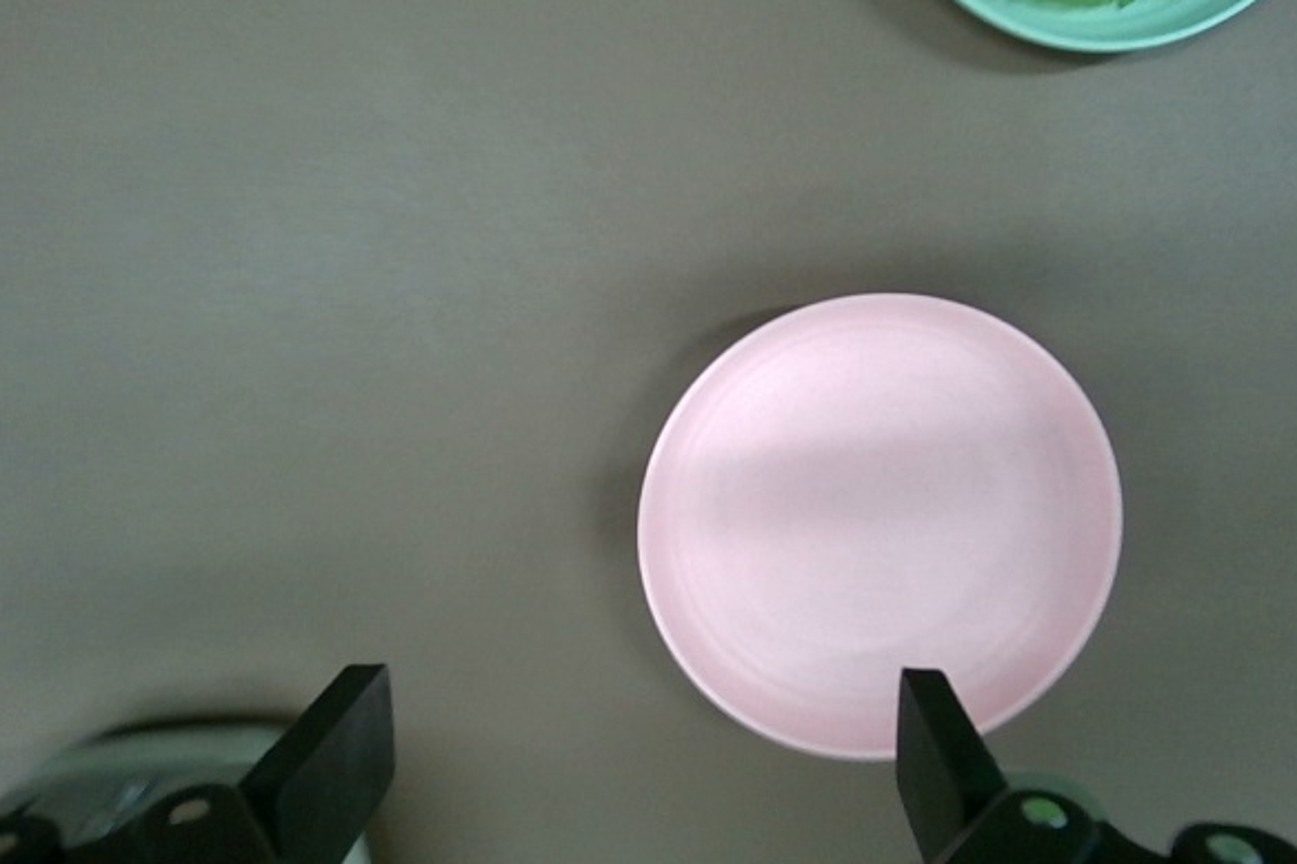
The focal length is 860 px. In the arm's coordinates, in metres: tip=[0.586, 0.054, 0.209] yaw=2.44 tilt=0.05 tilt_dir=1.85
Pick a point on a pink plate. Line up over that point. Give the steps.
Pink plate: pixel (880, 494)
Spot straight below the gripper: (655, 493)
Gap right in the picture ≈ 0.099 m
Gap up in the picture ≈ -0.008 m
Picture right, in the arm's axes = (cos(yaw), sin(yaw)) = (cos(2.44), sin(2.44)) = (-0.764, 0.645)
Picture up, in the arm's axes = (-sin(yaw), cos(yaw)) = (-0.645, -0.764)
Move = gap right × picture right + gap up × picture up = 0.099 × (-0.764, 0.645) + (-0.008) × (-0.645, -0.764) = (-0.070, 0.070) m
New position = tip + move = (0.586, 0.054) + (-0.070, 0.070) = (0.516, 0.124) m
Length of the move = √((-0.070)² + 0.070²) = 0.099 m
Lined up already (within 0.02 m)? 0.099 ≥ 0.02, so no
